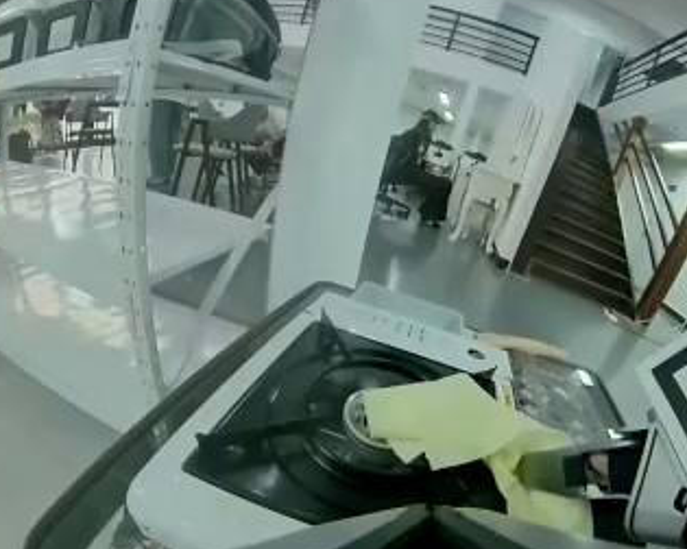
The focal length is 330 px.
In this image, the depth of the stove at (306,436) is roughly 8.7 in.
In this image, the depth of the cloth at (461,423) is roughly 8.4 in.
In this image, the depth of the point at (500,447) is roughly 7.3 in.
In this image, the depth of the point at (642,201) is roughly 110.0 in.
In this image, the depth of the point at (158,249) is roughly 31.5 in.
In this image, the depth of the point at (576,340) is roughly 73.8 in.
